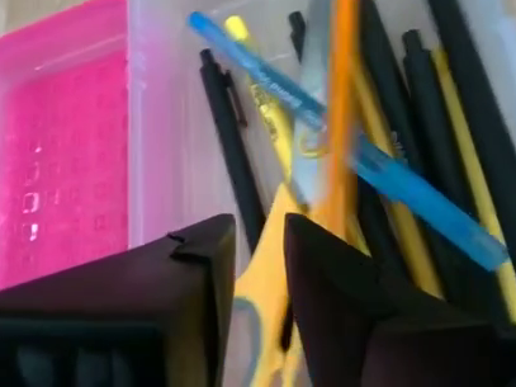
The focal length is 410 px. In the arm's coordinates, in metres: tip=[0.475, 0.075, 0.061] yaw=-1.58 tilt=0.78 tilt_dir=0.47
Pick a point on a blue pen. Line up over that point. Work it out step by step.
Blue pen: pixel (386, 174)
Spot straight below the gripper: (300, 256)
Gap right in the picture ≈ 0.036 m
Gap up in the picture ≈ 0.024 m
Picture right, in the arm's axes = (cos(yaw), sin(yaw)) = (cos(-1.58), sin(-1.58)) = (-0.009, -1.000)
Picture up, in the arm's axes = (-sin(yaw), cos(yaw)) = (1.000, -0.009)
Move = gap right × picture right + gap up × picture up = 0.036 × (-0.009, -1.000) + 0.024 × (1.000, -0.009) = (0.024, -0.036) m
New position = tip + move = (0.475, 0.075) + (0.024, -0.036) = (0.499, 0.039) m
Length of the move = √(0.024² + (-0.036)²) = 0.043 m
Lined up before the move (within 0.02 m)? 0.043 ≥ 0.02, so no
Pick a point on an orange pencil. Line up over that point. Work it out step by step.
Orange pencil: pixel (342, 70)
Spot straight below the gripper: (300, 256)
Gap right in the picture ≈ 0.026 m
Gap up in the picture ≈ 0.064 m
Picture right, in the arm's axes = (cos(yaw), sin(yaw)) = (cos(-1.58), sin(-1.58)) = (-0.009, -1.000)
Picture up, in the arm's axes = (-sin(yaw), cos(yaw)) = (1.000, -0.009)
Move = gap right × picture right + gap up × picture up = 0.026 × (-0.009, -1.000) + 0.064 × (1.000, -0.009) = (0.064, -0.027) m
New position = tip + move = (0.475, 0.075) + (0.064, -0.027) = (0.539, 0.048) m
Length of the move = √(0.064² + (-0.027)²) = 0.069 m
Lined up before the move (within 0.02 m)? 0.069 ≥ 0.02, so no
